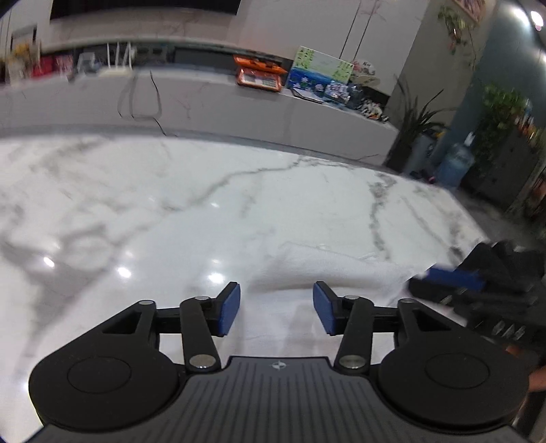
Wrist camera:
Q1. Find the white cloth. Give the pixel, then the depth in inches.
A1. 328,273, 7.0 in

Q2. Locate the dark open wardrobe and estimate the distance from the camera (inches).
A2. I don't see the dark open wardrobe anywhere in the frame.

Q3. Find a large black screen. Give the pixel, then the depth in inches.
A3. This image doesn't seem to have a large black screen in it.

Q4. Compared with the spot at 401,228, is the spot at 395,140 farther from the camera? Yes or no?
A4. Yes.

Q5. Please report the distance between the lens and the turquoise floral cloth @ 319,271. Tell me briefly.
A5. I can't answer that: there isn't a turquoise floral cloth in the photo.

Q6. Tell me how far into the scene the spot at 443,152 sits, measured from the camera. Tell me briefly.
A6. I'd estimate 75.4 in.

